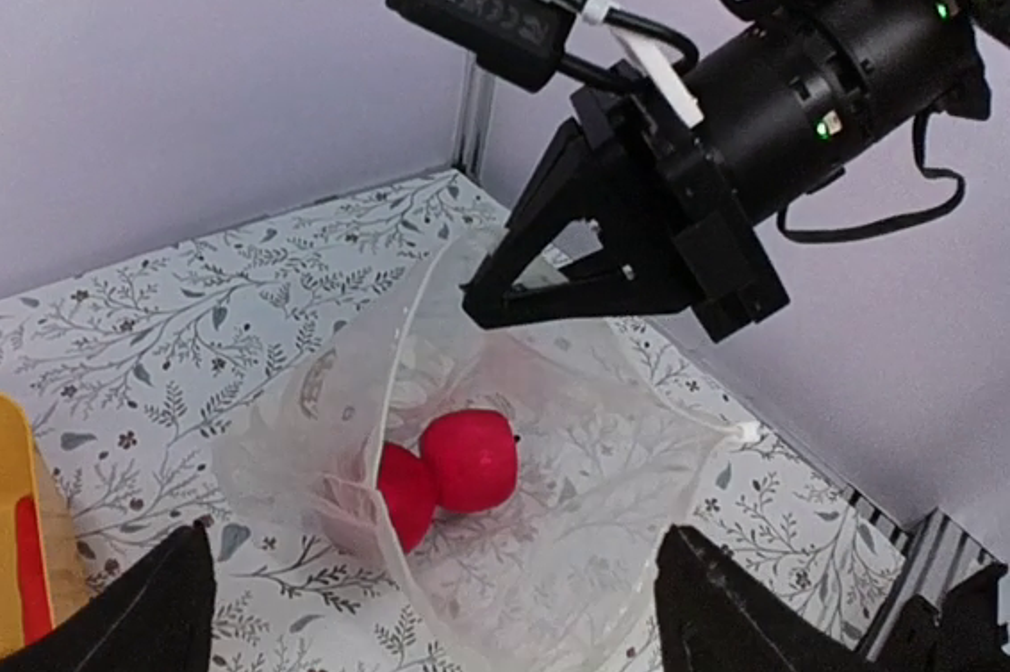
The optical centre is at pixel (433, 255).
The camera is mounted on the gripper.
Relative to the camera, what is the 3D location of the red chili? Give three values in centimeters along the axes x forward, y right, z down.
Answer:
(29.8, -25.7, 20.0)
